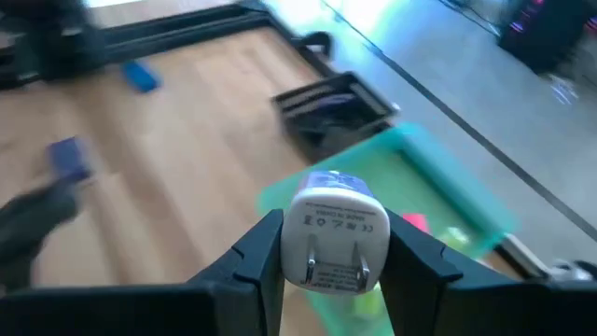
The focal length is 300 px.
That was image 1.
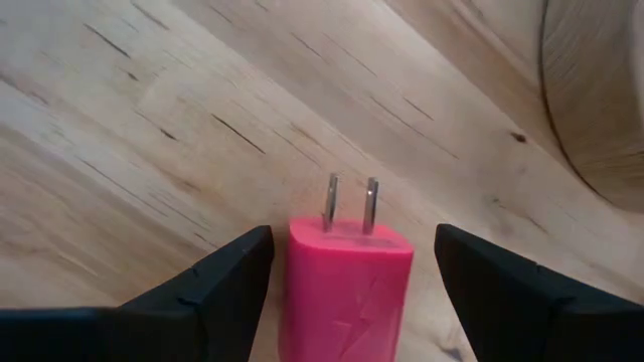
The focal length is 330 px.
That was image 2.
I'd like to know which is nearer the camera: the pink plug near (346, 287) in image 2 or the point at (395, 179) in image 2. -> pink plug near (346, 287) in image 2
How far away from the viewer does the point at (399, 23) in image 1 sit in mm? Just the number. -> 2422
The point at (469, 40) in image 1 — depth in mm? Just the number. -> 2424
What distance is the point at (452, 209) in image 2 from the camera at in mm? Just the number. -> 118
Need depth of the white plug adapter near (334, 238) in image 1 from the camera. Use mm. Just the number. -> 83
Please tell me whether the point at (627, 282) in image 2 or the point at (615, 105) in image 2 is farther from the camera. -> point at (627, 282) in image 2
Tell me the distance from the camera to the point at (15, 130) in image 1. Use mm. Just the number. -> 400
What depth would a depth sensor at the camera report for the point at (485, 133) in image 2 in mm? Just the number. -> 117
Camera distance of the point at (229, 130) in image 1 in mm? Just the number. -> 453
